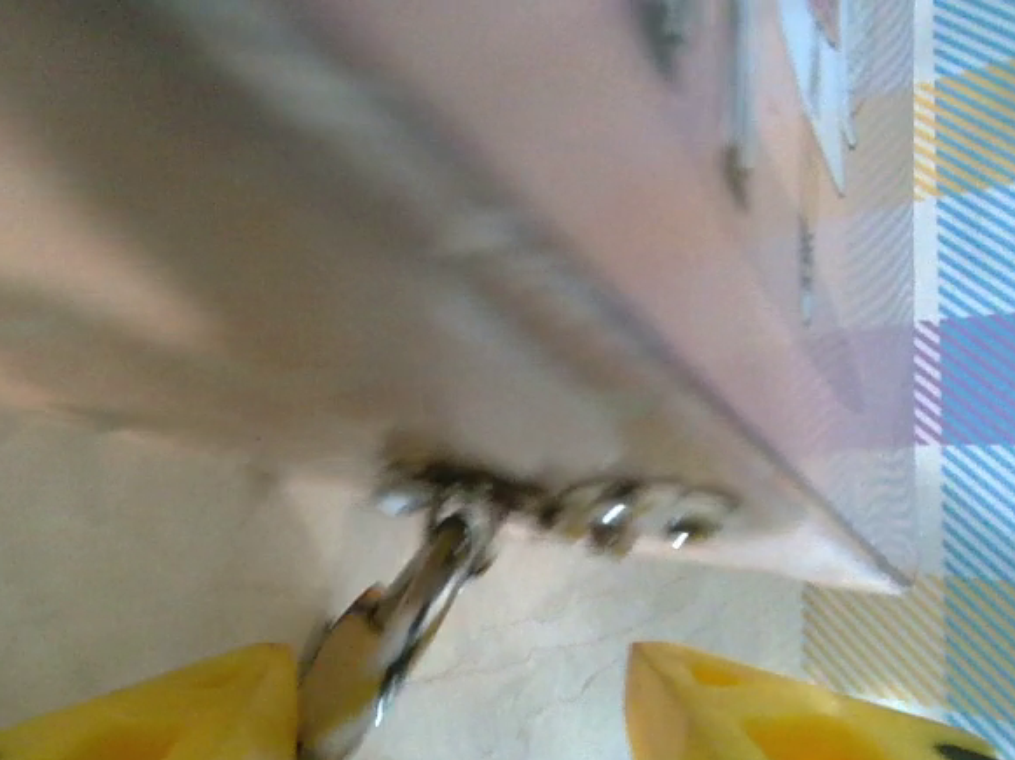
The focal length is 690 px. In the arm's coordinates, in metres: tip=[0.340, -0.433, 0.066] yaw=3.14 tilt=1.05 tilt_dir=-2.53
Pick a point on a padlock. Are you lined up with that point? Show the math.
Padlock: pixel (369, 645)
Where the gripper would land if it went straight down: (363, 661)
Offset right in the image ≈ 0.002 m
Offset up in the image ≈ 0.002 m
Image right, in the arm's axes = (cos(yaw), sin(yaw)) = (cos(3.14), sin(3.14)) = (-1.000, 0.002)
Image up, in the arm's axes = (-sin(yaw), cos(yaw)) = (-0.002, -1.000)
Move = offset right * image right + offset up * image up = 0.002 * (-1.000, 0.002) + 0.002 * (-0.002, -1.000) = (-0.002, -0.002) m
Goal = tip + move = (0.340, -0.433) + (-0.002, -0.002) = (0.338, -0.435) m
Distance to move = sqrt((-0.002)^2 + (-0.002)^2) = 0.003 m
Lined up (within 0.02 m)? 0.003 < 0.02, so yes
